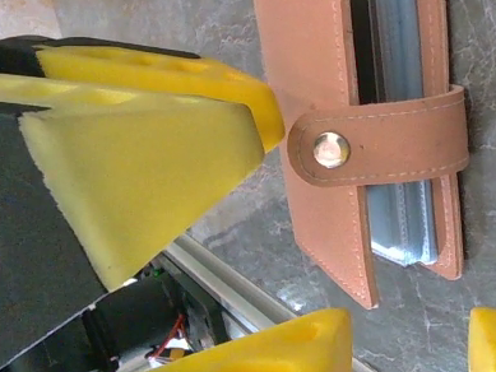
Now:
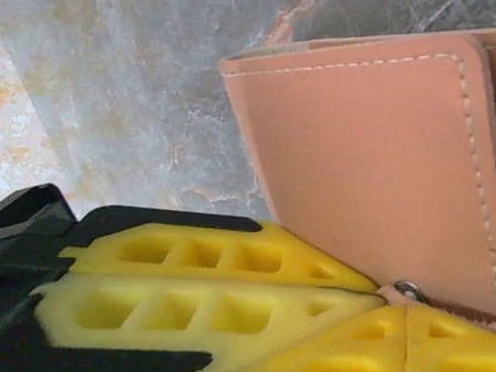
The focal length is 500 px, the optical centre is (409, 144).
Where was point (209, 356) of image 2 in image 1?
moved
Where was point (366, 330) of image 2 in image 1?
moved
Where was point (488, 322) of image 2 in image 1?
moved
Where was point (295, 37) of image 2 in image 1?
out of view
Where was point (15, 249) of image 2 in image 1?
moved
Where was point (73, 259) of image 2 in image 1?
moved
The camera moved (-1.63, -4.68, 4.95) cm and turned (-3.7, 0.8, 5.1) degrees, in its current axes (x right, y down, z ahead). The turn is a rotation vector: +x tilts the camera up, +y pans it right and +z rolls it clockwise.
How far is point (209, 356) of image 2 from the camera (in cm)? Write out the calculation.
In image 1: it moved, so can't triangulate
Depth ≈ 8.1 cm
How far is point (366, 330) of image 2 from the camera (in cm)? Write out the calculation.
In image 1: it moved, so can't triangulate
Depth ≈ 8.0 cm
